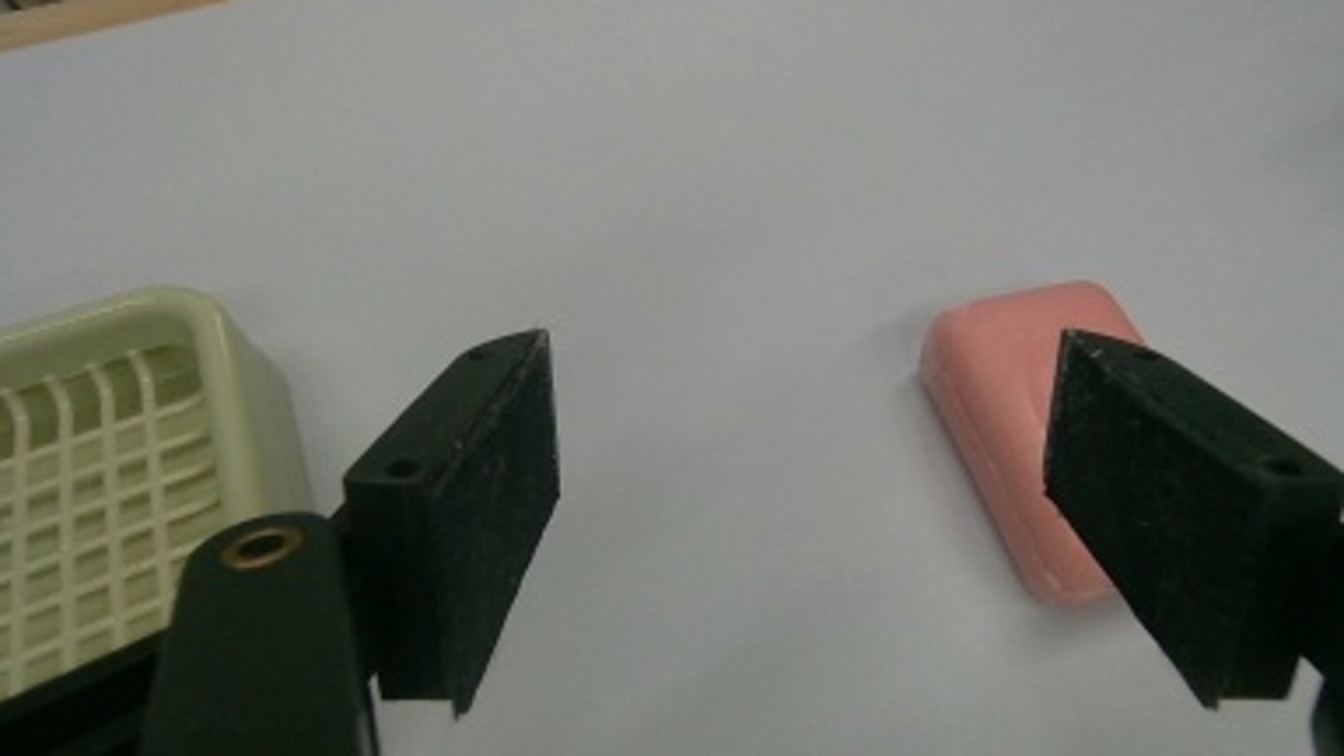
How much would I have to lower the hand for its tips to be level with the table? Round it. 9cm
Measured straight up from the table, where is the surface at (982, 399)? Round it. 2cm
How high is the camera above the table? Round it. 18cm
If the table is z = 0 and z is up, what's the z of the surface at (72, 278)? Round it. 0cm
